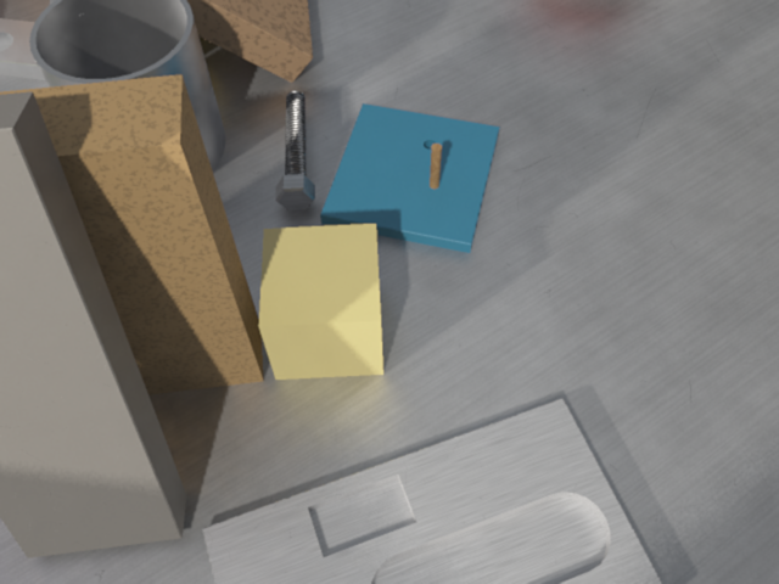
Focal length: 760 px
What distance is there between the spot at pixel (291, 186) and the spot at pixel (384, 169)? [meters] 0.055 m
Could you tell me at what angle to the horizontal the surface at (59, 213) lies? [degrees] 90°
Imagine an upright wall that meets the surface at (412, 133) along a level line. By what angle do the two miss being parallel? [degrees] 90°
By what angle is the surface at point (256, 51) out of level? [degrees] 90°
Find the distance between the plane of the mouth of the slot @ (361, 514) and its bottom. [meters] 0.006 m
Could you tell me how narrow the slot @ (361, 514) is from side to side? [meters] 0.022 m
